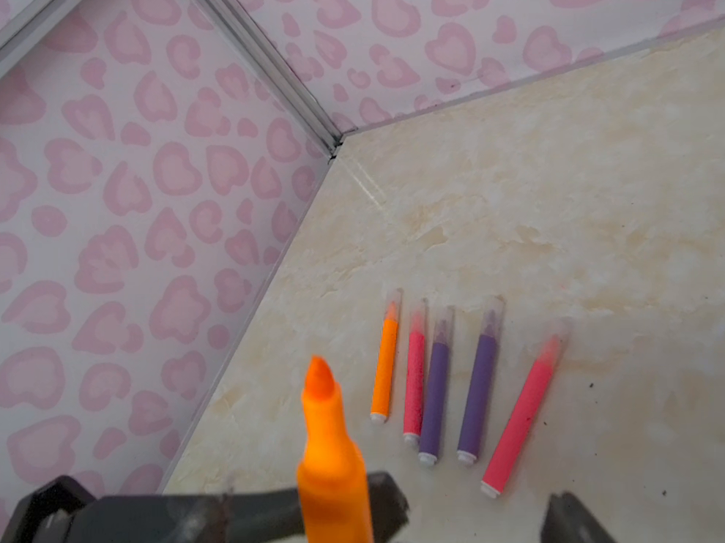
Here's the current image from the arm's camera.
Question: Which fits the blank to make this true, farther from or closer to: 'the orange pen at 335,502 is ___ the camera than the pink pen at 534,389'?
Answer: closer to

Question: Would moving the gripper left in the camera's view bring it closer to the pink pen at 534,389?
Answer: no

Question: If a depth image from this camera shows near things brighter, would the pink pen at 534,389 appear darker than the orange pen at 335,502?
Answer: yes

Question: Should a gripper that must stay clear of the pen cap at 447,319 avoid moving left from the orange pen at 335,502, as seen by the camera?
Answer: no

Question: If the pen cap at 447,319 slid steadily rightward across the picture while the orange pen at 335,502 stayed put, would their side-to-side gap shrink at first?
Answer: no

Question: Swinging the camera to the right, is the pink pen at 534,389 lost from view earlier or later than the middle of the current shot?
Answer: later

